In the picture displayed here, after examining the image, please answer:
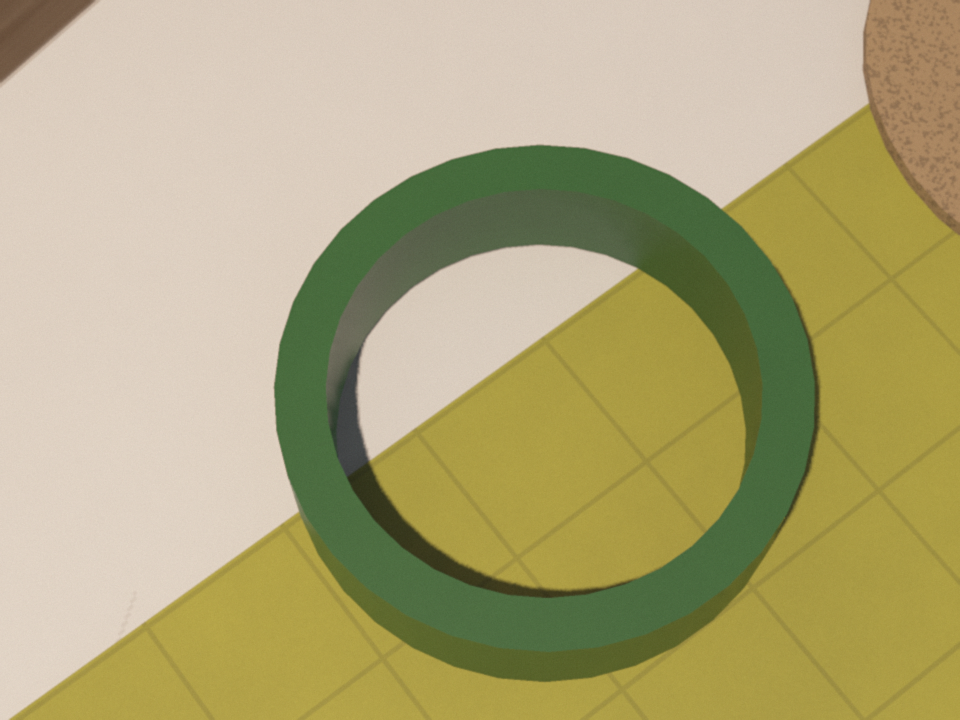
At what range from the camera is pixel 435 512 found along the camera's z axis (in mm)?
349

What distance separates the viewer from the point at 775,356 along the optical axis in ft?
1.096

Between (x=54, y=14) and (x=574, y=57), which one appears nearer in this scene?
(x=574, y=57)

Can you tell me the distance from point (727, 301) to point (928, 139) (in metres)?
0.061

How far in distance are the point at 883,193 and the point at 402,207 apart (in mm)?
97

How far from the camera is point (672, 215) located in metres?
0.344

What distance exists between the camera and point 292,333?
336mm

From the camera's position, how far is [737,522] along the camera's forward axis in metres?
0.323

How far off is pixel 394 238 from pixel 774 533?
8.5 centimetres

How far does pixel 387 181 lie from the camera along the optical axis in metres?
0.375

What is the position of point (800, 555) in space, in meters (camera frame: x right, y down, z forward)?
(0.058, 0.035, 0.346)

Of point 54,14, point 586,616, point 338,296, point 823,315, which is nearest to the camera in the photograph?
point 586,616

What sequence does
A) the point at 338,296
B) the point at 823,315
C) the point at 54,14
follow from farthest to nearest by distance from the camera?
the point at 54,14
the point at 823,315
the point at 338,296

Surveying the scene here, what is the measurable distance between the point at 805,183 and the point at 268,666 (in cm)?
13.9

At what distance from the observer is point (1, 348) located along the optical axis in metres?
0.363

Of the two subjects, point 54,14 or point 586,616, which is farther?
point 54,14

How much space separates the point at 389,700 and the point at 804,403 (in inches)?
3.52

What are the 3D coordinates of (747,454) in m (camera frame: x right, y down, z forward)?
(0.049, 0.017, 0.348)

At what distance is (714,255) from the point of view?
0.341 meters

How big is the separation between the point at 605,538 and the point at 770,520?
3.6 cm

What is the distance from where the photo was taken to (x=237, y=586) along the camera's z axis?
344 mm

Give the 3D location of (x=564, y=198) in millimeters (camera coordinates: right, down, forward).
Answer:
(15, -30, 349)
